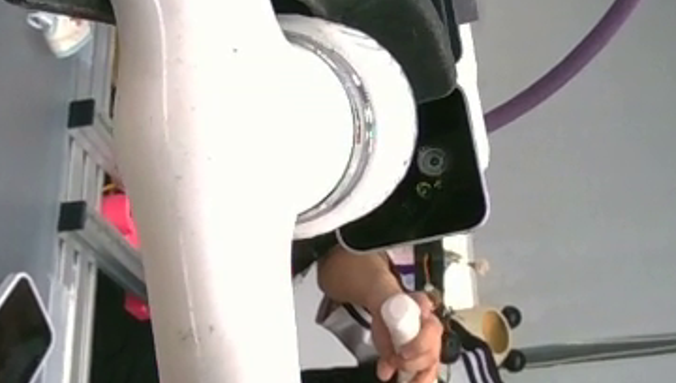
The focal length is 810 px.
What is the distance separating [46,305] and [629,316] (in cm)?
242.2

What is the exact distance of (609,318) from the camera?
2.751 m

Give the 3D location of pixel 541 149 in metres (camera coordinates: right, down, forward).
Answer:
(0.738, -0.146, 3.005)

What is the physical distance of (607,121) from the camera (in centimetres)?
299.9

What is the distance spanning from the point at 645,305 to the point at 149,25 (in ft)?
9.482

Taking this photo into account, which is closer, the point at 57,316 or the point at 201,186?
the point at 201,186

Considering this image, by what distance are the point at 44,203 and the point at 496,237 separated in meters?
2.355

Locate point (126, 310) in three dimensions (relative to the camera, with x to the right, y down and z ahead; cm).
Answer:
(-24.0, 13.5, 89.5)

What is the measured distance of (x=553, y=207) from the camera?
292.0 centimetres

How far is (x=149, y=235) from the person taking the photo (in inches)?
3.77

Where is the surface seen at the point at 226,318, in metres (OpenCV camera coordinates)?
(-0.014, 0.015, 0.095)

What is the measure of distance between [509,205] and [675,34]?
34.94 inches

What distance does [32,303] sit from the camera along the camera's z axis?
647 millimetres

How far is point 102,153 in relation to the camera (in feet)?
2.731

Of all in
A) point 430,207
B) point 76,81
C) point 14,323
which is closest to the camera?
point 430,207

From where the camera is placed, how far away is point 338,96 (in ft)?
0.400

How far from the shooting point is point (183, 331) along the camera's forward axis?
0.096m

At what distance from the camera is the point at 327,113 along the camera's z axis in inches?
4.63

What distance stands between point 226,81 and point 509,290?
2837 mm

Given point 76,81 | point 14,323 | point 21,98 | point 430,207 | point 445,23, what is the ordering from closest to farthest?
point 445,23
point 430,207
point 14,323
point 21,98
point 76,81

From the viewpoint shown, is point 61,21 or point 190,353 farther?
point 61,21

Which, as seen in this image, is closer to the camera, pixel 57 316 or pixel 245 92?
pixel 245 92

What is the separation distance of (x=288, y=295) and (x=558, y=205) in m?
2.923
